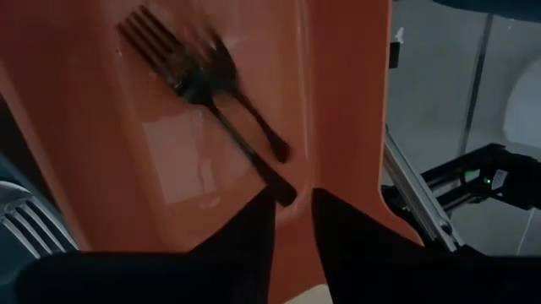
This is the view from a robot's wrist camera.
how much further back is the spot at column 429, row 62 compared to the spot at column 322, row 74
(Unit: mm) Format: JSON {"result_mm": 1283}
Report the depth value at the spot at column 336, row 78. (Unit: mm) Format: JSON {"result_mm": 219}
farther from camera: the spot at column 219, row 153 or the spot at column 313, row 176? Format: JSON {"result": "spot at column 313, row 176"}
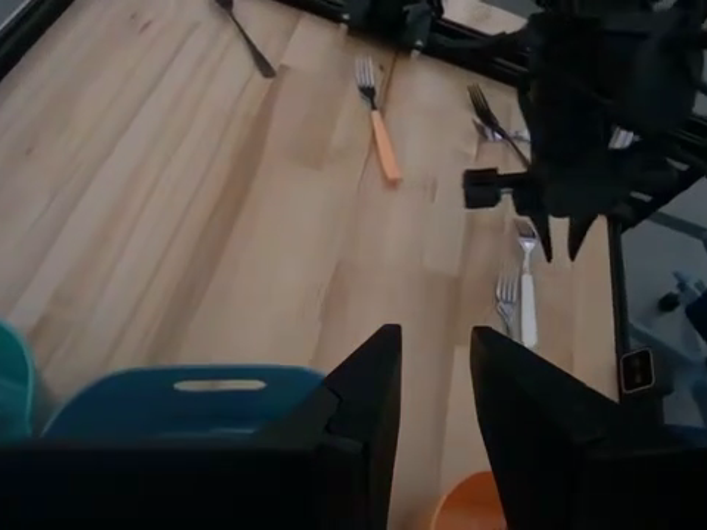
how much further back is the spot at column 594, row 133 compared to the spot at column 374, row 477
(Unit: mm) Format: JSON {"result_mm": 285}
Report the depth value at the spot at column 528, row 33. (Unit: mm) Format: JSON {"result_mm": 376}
farther from camera: the spot at column 192, row 102 or the spot at column 336, row 404? Format: JSON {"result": "spot at column 192, row 102"}
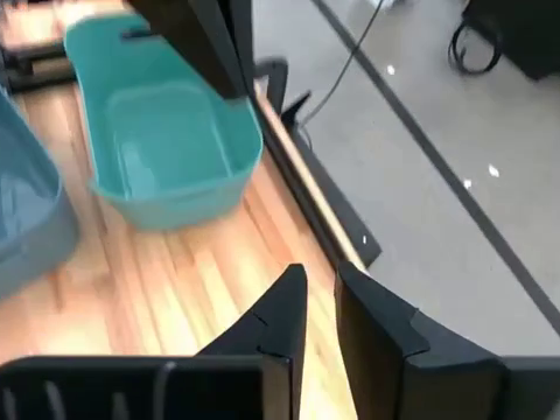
how much further back is the spot at column 424, row 64 compared to the spot at column 0, row 138
(Unit: mm) Format: JSON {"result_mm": 1493}
Report the depth value at the spot at column 523, row 110. (Unit: mm) Format: JSON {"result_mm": 1942}
farther from camera: the spot at column 324, row 44 or the spot at column 196, row 20? Format: JSON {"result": "spot at column 324, row 44"}
